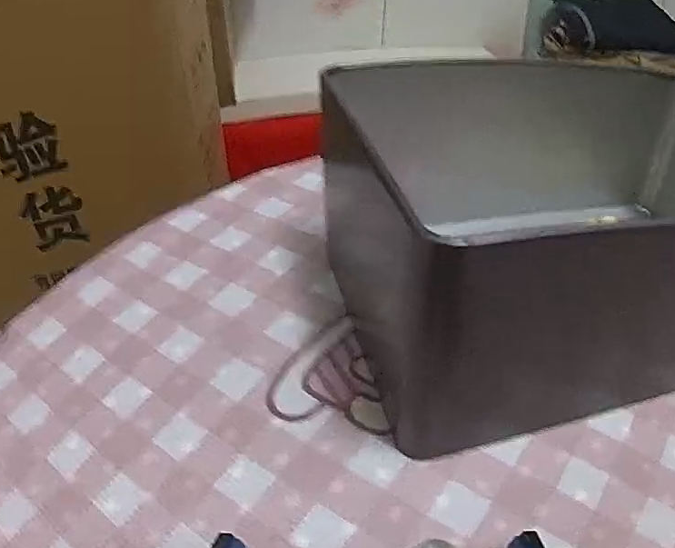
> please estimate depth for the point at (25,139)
67 cm
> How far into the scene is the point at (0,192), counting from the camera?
71 cm
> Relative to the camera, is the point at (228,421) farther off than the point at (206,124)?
nope
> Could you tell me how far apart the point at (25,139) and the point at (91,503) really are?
69 cm
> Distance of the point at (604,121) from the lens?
19 cm
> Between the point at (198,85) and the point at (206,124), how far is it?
8 cm
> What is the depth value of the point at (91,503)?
13 cm
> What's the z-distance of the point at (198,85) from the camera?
77 cm
